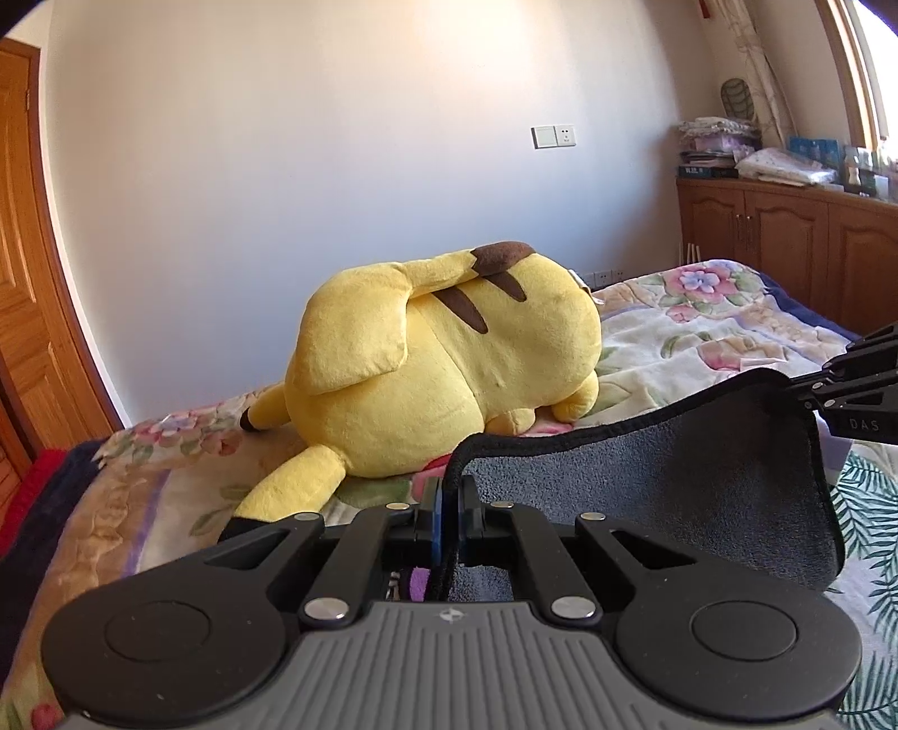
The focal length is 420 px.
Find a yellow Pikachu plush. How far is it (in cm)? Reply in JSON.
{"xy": [409, 358], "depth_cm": 41.3}
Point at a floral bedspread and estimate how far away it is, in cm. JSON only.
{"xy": [678, 331], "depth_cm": 62.5}
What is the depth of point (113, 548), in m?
0.331
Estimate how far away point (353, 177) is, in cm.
120.3
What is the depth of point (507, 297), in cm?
44.4
